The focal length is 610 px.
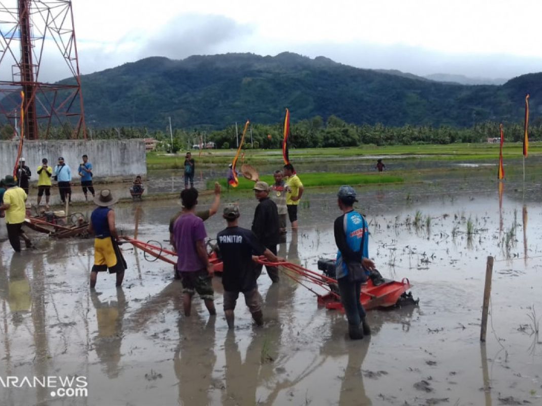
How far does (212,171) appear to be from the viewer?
119ft

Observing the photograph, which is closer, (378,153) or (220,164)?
(220,164)

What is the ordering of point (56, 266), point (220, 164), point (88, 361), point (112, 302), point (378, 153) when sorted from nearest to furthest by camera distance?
point (88, 361) < point (112, 302) < point (56, 266) < point (220, 164) < point (378, 153)

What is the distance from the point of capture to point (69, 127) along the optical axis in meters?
39.2

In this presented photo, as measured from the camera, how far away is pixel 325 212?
1653cm

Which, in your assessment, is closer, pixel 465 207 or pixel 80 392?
pixel 80 392

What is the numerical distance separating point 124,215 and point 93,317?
995 centimetres

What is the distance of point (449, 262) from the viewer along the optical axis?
1016 centimetres

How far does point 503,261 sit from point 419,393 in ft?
18.2

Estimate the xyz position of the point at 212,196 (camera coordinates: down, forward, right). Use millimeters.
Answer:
(-236, 20861, -2022)

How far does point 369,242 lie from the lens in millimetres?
12249

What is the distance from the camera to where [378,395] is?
17.0 ft

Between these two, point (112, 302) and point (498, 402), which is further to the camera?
point (112, 302)

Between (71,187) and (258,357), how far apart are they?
2073 cm

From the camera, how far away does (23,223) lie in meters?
12.0

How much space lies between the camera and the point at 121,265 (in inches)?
349

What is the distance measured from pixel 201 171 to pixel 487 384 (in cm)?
3162

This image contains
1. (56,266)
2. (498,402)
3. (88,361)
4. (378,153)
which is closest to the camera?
(498,402)

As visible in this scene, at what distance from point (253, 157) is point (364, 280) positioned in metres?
42.9

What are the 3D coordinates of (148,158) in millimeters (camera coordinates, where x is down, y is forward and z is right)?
(-3557, 48722, -9832)

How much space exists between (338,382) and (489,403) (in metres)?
1.30

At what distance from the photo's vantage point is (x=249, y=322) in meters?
7.29

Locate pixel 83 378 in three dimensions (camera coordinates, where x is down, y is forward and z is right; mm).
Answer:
(1623, 5628, -1733)
